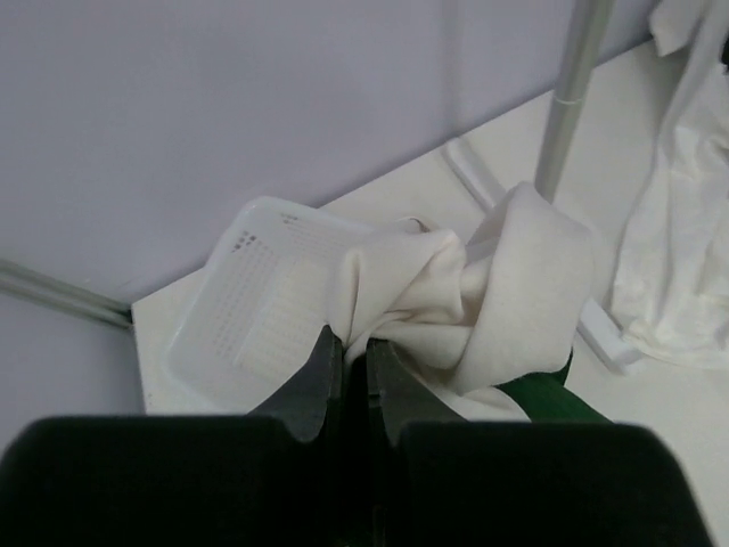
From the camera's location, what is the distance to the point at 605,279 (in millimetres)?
524

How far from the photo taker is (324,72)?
0.481 m

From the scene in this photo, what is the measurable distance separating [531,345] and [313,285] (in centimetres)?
50.9

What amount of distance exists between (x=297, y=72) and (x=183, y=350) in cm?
35.3

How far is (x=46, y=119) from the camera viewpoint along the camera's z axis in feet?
1.367

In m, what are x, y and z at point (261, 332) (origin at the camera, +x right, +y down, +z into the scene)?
(-0.148, 0.077, 0.625)

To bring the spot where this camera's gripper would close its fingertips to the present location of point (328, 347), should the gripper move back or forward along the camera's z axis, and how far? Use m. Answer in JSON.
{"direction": "back", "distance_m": 0.031}

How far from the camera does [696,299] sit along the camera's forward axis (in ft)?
1.587

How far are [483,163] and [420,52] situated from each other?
175 millimetres

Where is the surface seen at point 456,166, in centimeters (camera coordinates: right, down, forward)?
(12.6, -15.6, 62.4)

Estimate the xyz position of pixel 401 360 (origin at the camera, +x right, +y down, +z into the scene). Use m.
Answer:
(0.008, 0.020, 0.107)

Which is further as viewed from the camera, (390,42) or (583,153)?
(583,153)

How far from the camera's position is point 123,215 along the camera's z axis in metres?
0.556

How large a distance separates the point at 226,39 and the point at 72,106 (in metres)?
0.159

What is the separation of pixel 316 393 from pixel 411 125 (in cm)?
56.7

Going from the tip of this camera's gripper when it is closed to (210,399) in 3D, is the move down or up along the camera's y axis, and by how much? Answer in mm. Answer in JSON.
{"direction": "down", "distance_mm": 117}

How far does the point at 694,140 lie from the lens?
20.34 inches

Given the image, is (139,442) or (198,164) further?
(198,164)

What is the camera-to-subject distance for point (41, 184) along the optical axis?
0.476 metres

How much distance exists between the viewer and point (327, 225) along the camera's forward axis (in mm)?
552

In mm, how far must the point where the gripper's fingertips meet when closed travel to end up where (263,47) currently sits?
388

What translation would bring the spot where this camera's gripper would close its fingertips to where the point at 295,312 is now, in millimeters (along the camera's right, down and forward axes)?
(-97, 30, 471)

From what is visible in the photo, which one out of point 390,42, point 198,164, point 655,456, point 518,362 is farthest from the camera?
point 198,164

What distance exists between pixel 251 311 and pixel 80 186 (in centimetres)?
25.5

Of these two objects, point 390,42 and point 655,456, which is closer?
point 655,456

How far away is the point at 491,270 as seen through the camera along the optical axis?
0.131 m

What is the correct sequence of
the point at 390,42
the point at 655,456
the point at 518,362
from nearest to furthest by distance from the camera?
the point at 655,456
the point at 518,362
the point at 390,42
